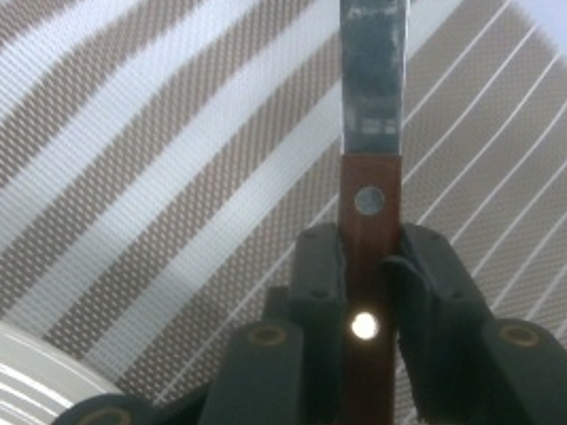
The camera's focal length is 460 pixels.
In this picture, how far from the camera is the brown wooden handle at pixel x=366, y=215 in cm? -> 8.9
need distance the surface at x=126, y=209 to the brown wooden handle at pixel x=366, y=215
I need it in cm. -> 8.1
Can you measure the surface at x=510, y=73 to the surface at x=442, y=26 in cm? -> 3.0
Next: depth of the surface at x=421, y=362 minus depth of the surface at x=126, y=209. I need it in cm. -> -6.8
